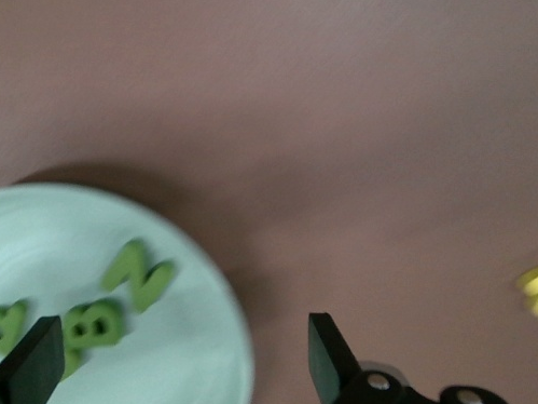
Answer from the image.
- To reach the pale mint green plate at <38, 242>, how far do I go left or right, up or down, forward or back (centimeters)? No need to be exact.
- left: 8cm, up: 1cm, forward: 7cm
